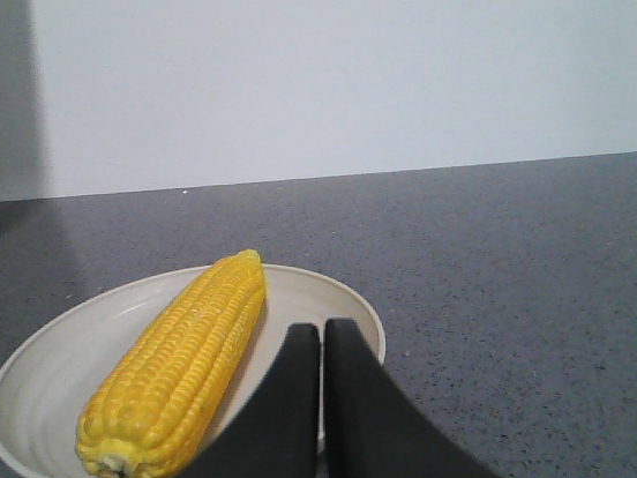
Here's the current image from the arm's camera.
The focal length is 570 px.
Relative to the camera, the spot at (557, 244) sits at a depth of 18 in.
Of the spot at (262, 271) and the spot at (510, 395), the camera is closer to the spot at (510, 395).
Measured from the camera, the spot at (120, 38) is 24 in away.
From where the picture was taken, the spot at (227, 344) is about 11 in away.
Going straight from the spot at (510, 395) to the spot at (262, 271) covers 6 in.
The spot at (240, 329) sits 12 in from the camera.
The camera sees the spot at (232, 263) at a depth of 14 in.
